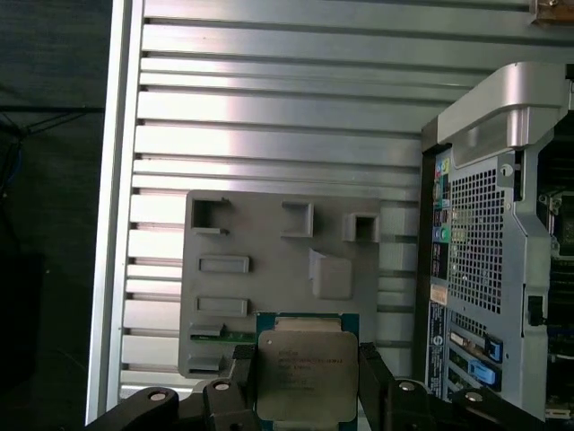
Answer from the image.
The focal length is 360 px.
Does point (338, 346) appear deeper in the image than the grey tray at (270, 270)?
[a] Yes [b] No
[b] No
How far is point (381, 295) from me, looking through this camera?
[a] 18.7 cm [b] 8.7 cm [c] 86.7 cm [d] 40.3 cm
[d] 40.3 cm
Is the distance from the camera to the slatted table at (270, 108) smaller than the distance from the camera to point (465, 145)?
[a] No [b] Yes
[a] No
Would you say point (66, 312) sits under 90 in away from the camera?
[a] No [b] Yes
[b] Yes
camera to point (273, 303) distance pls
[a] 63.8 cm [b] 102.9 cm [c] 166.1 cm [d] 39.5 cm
[d] 39.5 cm
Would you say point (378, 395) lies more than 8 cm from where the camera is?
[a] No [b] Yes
[b] Yes
